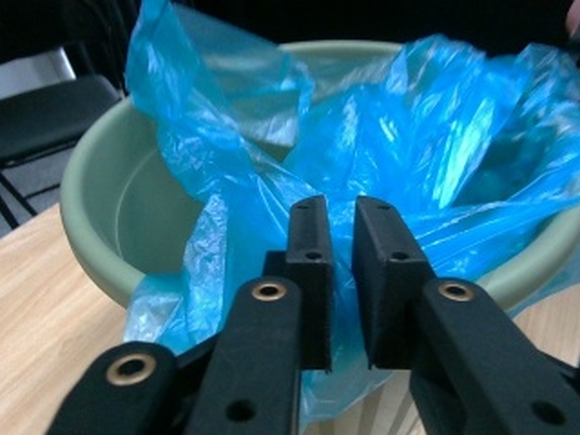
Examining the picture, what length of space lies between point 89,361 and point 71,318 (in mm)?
54

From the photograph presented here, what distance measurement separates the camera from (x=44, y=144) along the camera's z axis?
1004 millimetres

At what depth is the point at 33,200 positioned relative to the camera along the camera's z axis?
154.3 cm

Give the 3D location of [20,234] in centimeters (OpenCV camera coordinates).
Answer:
(-30.4, 1.9, 45.1)

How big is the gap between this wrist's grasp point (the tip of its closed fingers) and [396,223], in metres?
0.026

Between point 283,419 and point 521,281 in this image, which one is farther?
point 521,281

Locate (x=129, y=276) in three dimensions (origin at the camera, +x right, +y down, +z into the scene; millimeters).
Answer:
(-42, 16, 105)

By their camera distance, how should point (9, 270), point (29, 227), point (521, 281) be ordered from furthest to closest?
1. point (29, 227)
2. point (9, 270)
3. point (521, 281)

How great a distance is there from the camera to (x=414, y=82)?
20.9 cm

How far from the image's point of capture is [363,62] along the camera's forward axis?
0.778 feet

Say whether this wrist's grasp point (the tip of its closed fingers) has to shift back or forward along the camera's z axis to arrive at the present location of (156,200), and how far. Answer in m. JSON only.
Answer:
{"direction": "forward", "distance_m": 0.113}

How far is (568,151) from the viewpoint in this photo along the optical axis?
0.144 meters

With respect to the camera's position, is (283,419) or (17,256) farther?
(17,256)

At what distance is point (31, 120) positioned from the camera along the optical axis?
3.523 feet

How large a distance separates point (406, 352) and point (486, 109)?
0.142 meters

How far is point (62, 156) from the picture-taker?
1.755 meters

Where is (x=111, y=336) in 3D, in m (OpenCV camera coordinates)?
(-0.152, 0.101, 0.338)

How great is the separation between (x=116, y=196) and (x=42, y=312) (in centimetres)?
24.4

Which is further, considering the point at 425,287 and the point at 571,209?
the point at 571,209

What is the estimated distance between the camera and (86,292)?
0.378 m

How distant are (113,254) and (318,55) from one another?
0.171 metres

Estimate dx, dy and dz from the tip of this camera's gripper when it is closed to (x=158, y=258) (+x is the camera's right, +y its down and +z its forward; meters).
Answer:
(-0.083, 0.014, 0.098)

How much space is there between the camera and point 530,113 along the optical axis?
0.172 metres

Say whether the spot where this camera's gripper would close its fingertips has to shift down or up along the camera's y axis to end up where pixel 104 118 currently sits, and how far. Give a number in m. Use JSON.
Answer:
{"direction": "up", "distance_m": 0.057}

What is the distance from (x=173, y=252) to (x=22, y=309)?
240 millimetres

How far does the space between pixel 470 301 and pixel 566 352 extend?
0.296 metres

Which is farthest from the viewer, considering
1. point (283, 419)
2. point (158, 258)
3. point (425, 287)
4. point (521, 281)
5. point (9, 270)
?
point (9, 270)
